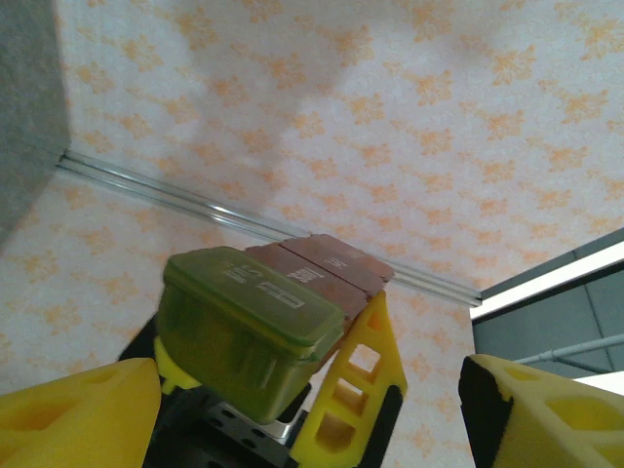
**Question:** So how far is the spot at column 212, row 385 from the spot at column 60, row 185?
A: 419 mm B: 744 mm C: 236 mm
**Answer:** B

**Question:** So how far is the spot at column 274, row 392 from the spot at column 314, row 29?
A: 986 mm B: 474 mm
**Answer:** B

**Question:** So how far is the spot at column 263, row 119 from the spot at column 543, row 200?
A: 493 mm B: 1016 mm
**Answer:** A

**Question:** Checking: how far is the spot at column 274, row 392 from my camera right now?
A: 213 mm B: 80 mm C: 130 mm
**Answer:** B

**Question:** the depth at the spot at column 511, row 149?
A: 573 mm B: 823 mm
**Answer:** A

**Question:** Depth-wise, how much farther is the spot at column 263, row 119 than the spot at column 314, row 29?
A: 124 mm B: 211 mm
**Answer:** A

